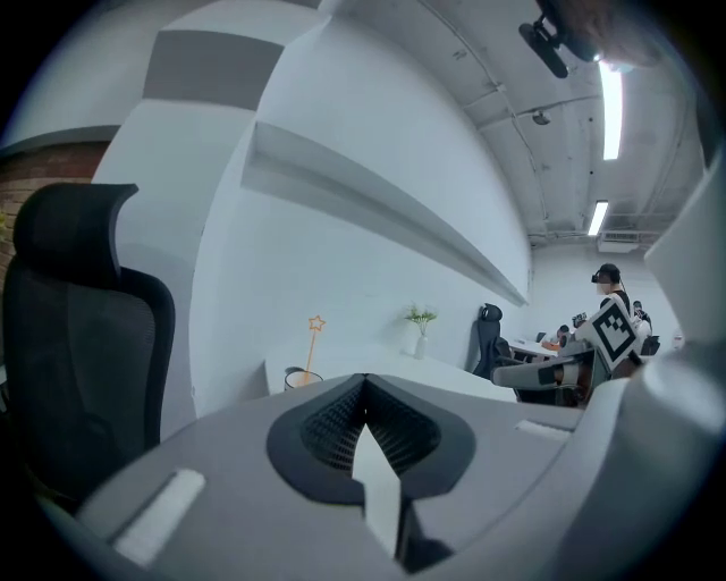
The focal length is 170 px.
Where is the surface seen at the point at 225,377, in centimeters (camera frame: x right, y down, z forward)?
(-45.9, 29.4, 44.5)

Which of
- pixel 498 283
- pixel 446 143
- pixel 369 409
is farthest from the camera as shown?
pixel 498 283

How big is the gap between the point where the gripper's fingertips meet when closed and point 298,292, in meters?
0.528

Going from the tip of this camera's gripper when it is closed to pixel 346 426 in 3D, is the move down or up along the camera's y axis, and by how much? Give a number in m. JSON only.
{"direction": "down", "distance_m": 0.024}

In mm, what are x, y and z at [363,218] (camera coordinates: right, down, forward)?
(5, -312, 713)

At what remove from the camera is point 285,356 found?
563mm

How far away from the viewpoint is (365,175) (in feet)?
1.857

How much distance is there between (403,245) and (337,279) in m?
0.406

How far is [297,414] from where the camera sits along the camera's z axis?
0.061m

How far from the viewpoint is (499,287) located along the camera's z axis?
1881mm

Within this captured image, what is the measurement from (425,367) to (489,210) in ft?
4.834

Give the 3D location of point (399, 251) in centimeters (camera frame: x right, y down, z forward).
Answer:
(18.8, -19.4, 84.0)

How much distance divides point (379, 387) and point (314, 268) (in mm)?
568

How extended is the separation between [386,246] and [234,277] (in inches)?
24.84

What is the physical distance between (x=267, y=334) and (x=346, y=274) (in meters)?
0.370

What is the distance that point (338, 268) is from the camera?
26.07 inches

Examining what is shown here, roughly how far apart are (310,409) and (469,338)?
1.708 metres

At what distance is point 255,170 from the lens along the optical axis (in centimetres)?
46.5

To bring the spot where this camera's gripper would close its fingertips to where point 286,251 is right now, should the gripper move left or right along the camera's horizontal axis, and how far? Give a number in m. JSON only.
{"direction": "left", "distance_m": 0.268}

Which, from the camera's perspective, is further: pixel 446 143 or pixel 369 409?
pixel 446 143

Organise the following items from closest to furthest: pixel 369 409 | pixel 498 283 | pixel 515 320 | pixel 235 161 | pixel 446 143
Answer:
pixel 369 409 < pixel 235 161 < pixel 446 143 < pixel 498 283 < pixel 515 320

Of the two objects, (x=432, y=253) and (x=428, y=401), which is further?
(x=432, y=253)

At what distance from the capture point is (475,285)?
4.609 ft

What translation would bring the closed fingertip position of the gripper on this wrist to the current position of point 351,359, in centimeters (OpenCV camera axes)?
(-5.8, 24.9, 60.2)

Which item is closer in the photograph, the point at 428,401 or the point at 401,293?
the point at 428,401

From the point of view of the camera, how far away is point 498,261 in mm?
1387

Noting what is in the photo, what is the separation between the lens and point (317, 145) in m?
0.437
